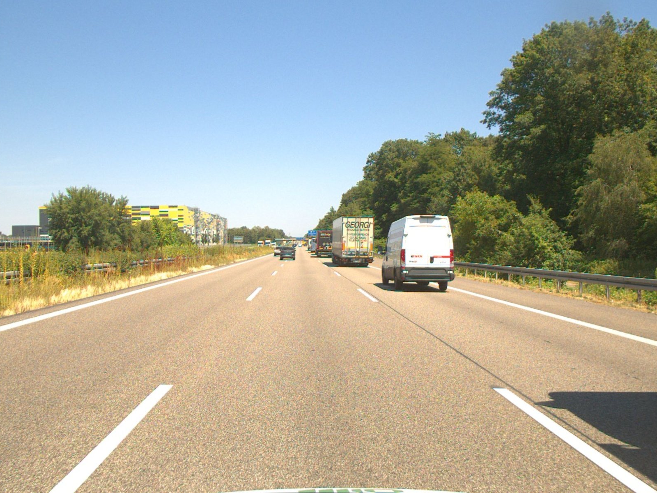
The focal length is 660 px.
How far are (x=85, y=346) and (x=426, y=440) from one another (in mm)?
6538

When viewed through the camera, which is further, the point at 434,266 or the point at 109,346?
the point at 434,266

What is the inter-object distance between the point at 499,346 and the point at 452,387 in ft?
11.1

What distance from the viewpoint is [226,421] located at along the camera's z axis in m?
5.89

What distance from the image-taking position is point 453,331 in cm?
1264

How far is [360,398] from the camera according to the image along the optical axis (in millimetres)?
6926

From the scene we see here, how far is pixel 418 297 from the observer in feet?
69.2

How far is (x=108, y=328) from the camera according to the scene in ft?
41.8

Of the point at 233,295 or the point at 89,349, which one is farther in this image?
the point at 233,295

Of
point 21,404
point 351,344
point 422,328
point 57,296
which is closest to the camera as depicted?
point 21,404

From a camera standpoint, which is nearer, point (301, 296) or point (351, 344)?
point (351, 344)

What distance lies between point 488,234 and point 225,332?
3472cm

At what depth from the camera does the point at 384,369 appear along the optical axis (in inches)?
338

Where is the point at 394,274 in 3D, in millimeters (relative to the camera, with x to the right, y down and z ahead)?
(2560, 1033, 25729)

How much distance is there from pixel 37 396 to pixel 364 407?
3382mm

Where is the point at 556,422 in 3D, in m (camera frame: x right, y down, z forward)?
(2.07, 1.52, 6.07)

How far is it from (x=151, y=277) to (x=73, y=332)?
18029 millimetres

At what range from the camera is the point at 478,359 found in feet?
31.2

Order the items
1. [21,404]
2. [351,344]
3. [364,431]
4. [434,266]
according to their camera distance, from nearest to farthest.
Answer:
[364,431] → [21,404] → [351,344] → [434,266]

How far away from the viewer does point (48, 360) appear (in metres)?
9.05

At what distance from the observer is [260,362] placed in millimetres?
8949

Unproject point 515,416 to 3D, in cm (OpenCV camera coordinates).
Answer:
(174, 151, 621)

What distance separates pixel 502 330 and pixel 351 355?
435 cm
